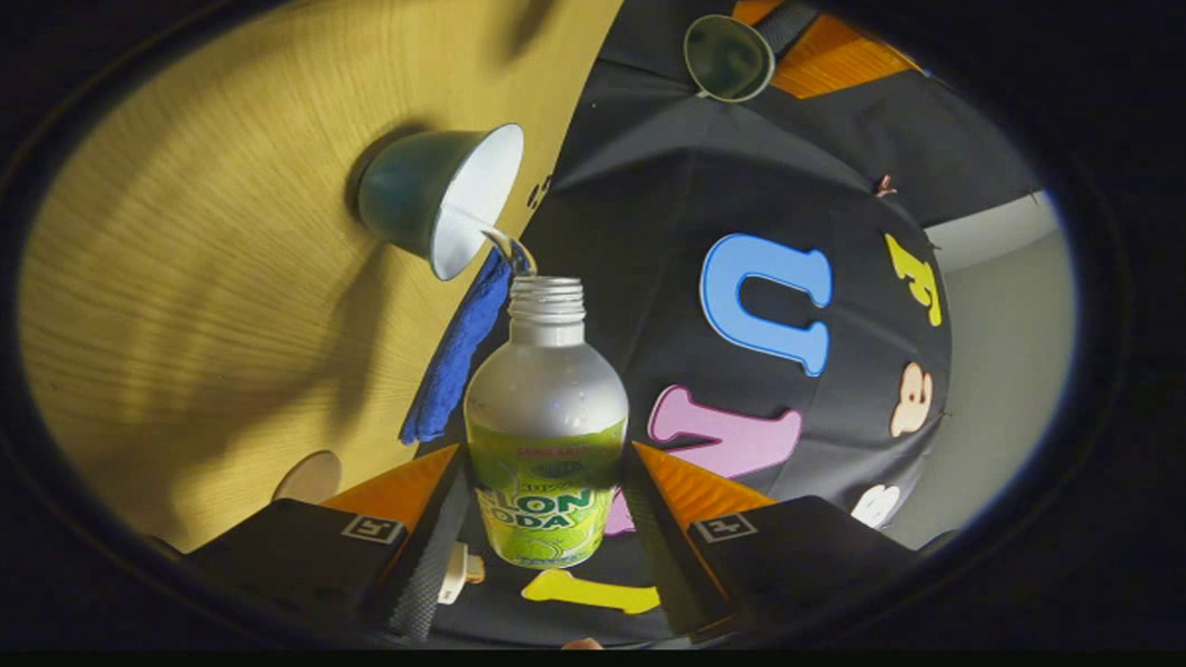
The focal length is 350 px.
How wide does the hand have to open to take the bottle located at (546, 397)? 0.054 metres
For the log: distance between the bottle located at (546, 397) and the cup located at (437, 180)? 0.081 metres
